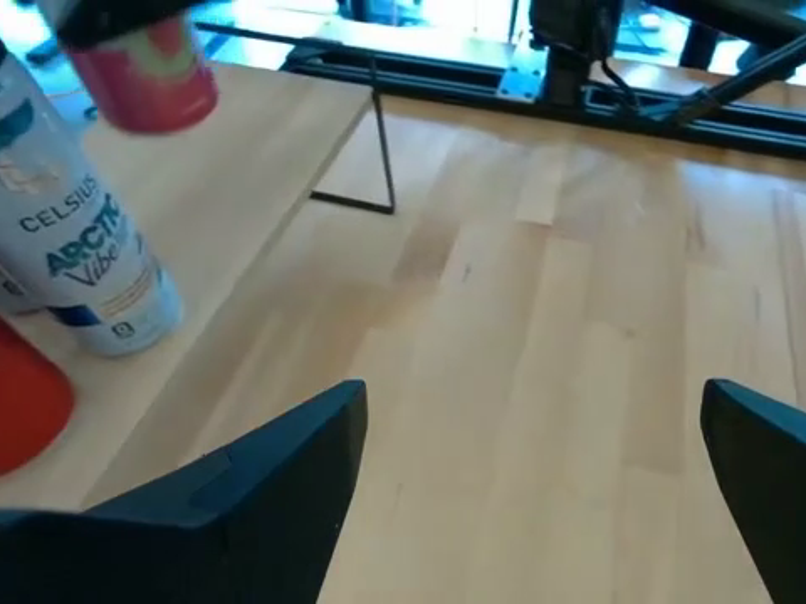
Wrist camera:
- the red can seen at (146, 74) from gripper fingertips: 27 cm
